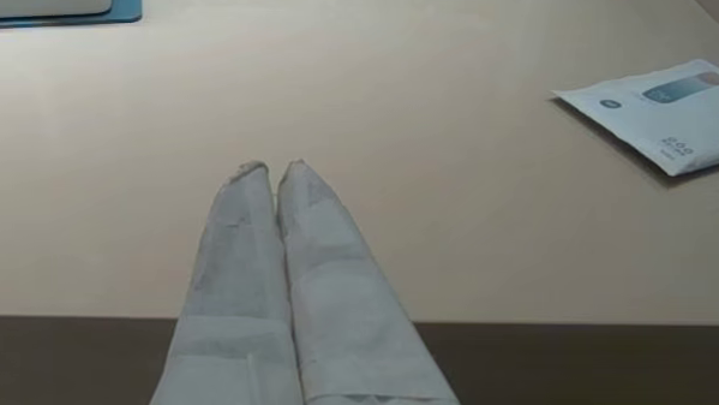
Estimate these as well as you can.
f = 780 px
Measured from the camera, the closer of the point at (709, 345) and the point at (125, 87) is the point at (709, 345).
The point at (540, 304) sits 37.8 centimetres from the camera.
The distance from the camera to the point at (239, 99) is 49.3 centimetres.
